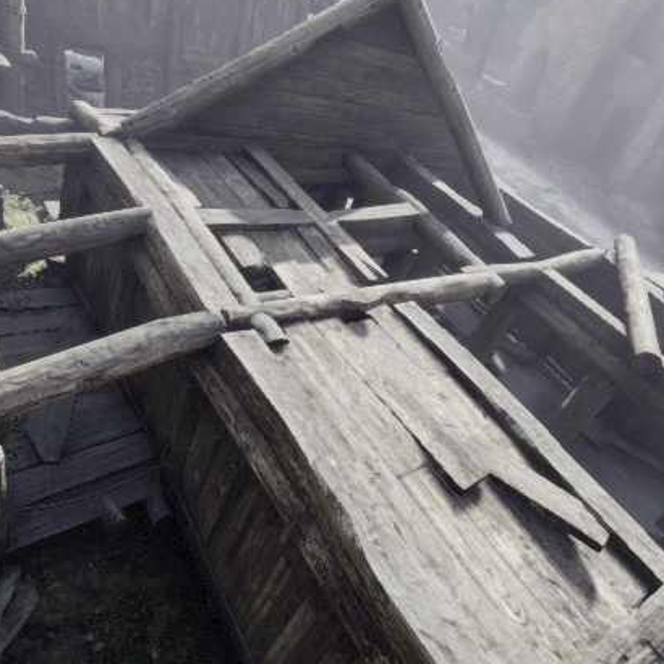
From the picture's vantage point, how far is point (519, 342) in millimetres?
13036

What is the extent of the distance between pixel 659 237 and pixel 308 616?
96.3ft

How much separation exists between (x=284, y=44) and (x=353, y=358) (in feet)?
19.1

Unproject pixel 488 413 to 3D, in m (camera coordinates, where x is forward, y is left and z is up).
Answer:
(5.93, -1.85, -0.96)

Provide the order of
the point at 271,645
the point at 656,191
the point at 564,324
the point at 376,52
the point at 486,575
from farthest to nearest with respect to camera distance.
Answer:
1. the point at 656,191
2. the point at 376,52
3. the point at 564,324
4. the point at 271,645
5. the point at 486,575

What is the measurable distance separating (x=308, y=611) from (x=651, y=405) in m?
6.52

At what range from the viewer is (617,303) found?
34.9 feet

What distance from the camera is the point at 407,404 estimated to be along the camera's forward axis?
18.2 feet

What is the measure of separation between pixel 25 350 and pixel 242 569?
5.25 metres

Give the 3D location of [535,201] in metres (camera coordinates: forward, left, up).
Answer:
(28.81, -11.72, 7.45)

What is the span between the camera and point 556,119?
32887 millimetres

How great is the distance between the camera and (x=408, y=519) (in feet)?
14.9

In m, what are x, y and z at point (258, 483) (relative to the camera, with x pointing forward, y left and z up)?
(5.42, 0.74, -1.57)

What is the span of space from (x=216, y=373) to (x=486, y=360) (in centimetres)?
723

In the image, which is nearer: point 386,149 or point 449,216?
point 449,216

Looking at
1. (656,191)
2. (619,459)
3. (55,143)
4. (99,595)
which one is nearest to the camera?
(99,595)

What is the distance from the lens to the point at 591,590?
446 cm

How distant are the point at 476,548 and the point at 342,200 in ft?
28.9

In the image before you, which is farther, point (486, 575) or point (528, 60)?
point (528, 60)

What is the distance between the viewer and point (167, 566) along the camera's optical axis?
7032mm

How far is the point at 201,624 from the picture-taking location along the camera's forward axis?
21.3 ft

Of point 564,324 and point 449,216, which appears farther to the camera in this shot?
point 449,216

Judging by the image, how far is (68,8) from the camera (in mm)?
13900
